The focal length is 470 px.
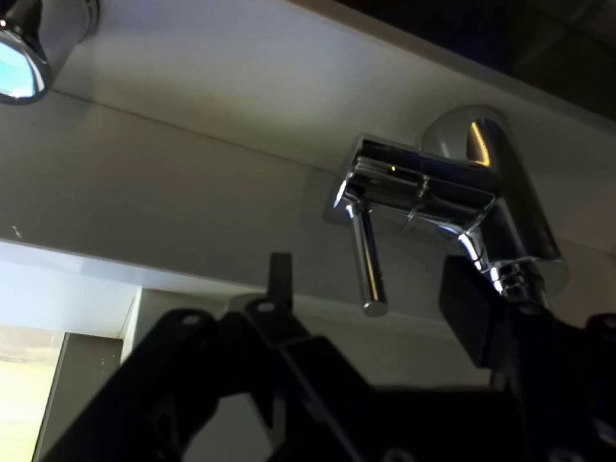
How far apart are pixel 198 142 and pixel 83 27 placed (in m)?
0.090

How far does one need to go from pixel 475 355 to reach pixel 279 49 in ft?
0.593

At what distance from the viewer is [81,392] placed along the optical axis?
0.280 m

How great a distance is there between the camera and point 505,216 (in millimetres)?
245

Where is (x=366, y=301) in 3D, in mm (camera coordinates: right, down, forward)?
(23, 28, 187)

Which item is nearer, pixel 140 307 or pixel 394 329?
pixel 140 307

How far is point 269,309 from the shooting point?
0.122 m

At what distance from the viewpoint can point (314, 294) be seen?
0.857 feet

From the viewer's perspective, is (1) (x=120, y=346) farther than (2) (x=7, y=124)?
Yes

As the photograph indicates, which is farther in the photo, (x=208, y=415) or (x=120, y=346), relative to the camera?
(x=120, y=346)

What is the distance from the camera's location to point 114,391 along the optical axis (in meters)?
0.090

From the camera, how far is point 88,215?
224 mm

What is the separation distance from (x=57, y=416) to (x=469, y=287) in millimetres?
250

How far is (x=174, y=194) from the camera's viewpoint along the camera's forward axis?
0.255 meters

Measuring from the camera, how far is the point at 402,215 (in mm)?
238

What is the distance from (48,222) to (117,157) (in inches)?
2.16

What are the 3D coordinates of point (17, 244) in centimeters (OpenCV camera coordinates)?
(-12.9, 0.6, 20.2)
